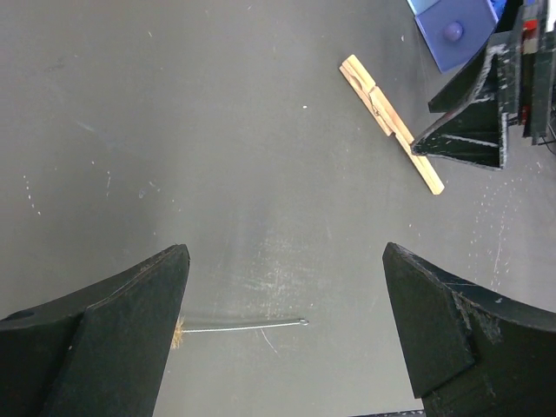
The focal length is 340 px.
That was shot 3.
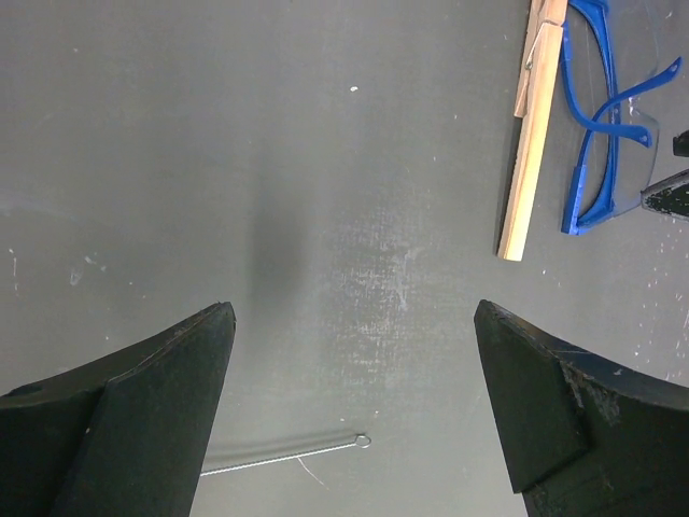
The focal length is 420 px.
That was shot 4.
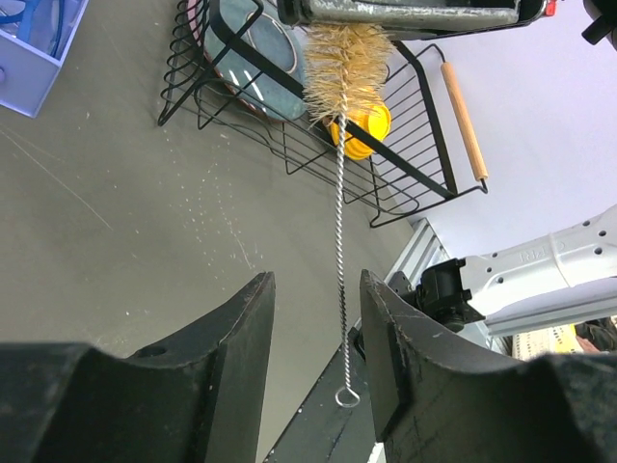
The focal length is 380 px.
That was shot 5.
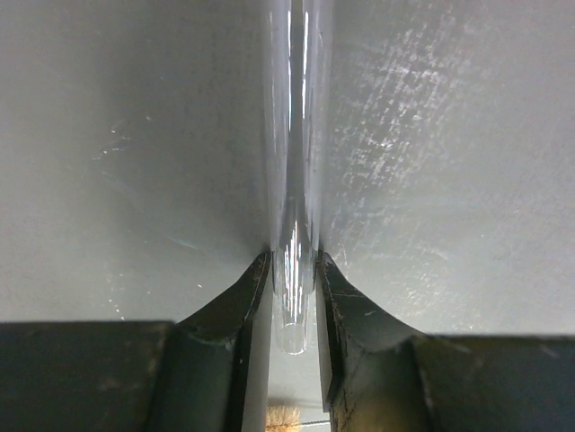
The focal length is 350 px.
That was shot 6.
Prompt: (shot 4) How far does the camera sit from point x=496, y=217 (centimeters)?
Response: 26.1 centimeters

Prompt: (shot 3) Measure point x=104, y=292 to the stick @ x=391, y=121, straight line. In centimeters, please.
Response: 32.0 centimeters

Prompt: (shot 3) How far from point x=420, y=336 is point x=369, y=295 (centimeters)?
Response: 23.8 centimeters

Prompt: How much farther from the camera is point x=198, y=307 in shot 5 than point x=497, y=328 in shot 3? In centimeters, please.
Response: 30.5 centimeters

